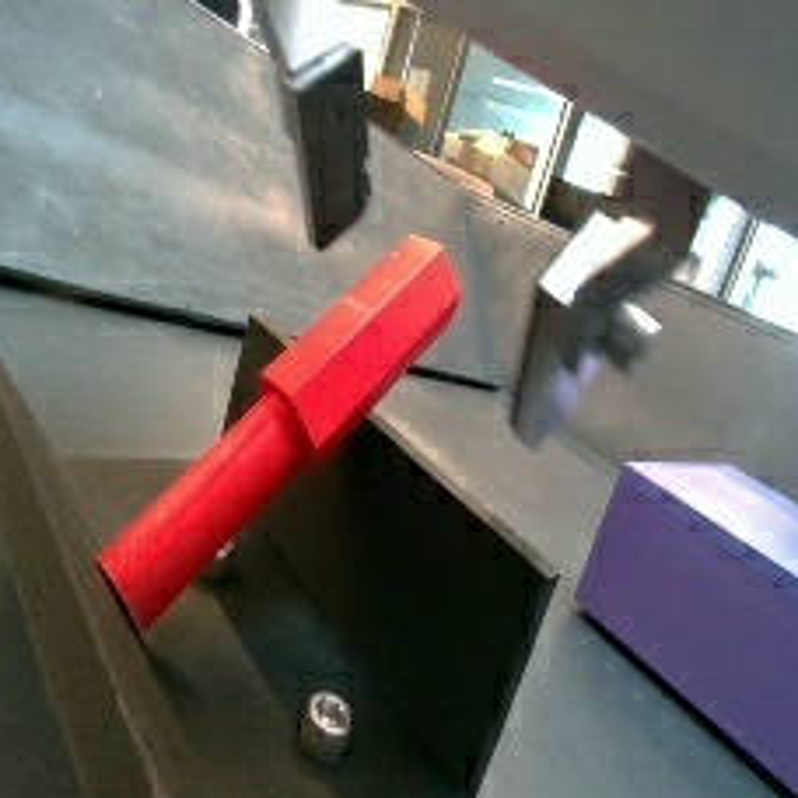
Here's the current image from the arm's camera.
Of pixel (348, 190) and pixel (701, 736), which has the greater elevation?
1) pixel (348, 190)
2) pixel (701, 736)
1
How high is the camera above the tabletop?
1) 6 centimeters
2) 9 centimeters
2
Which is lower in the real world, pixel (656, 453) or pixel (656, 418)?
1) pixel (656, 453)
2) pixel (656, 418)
1
